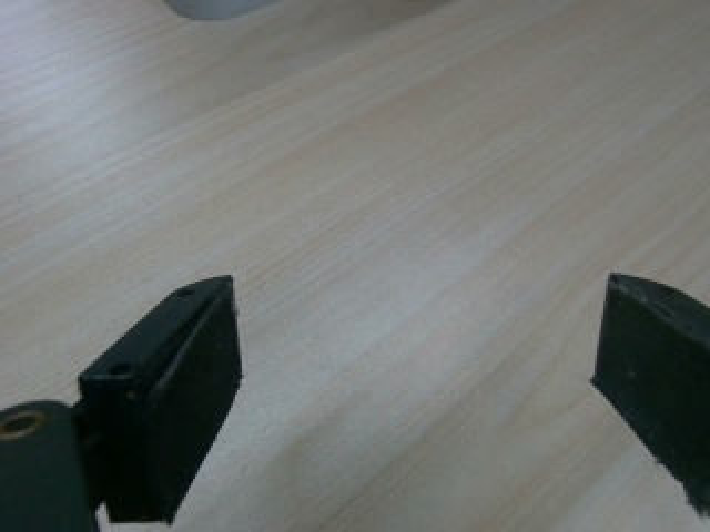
Give me the range from the camera to pixel column 702, row 324.
That's 6.9 centimetres.
Report the depth value at pixel column 569, row 247.
Pixel column 569, row 247 sits about 15.9 centimetres away.
Say the depth of pixel column 276, row 174.
17.6 centimetres or so.
which of pixel column 331, row 96 and pixel column 36, row 360 does the camera see from farther away
Pixel column 331, row 96 is the farther one.
Is pixel column 218, row 36 or is pixel column 606, row 125 the farther one from the camera?
Pixel column 218, row 36 is deeper.
